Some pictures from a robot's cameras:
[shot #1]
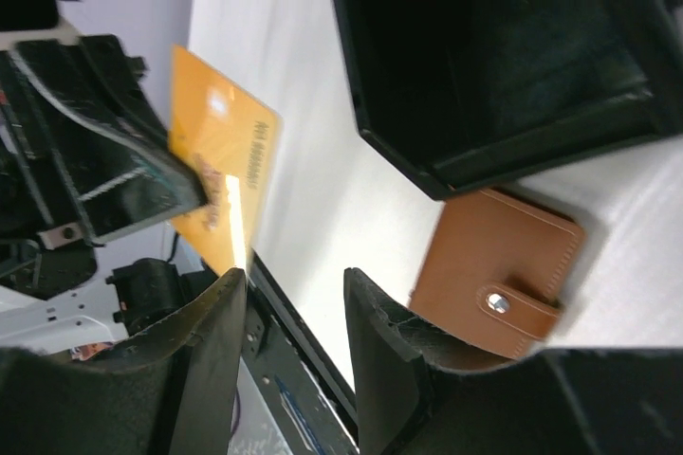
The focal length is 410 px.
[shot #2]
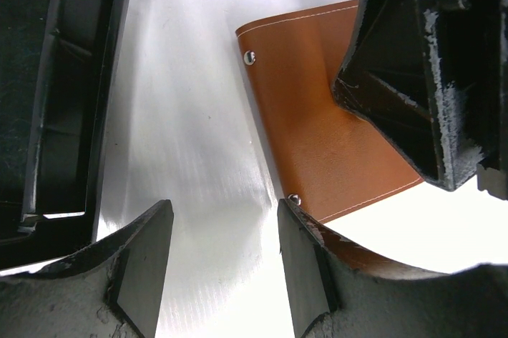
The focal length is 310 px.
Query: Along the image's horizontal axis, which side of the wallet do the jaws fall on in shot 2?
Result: Left
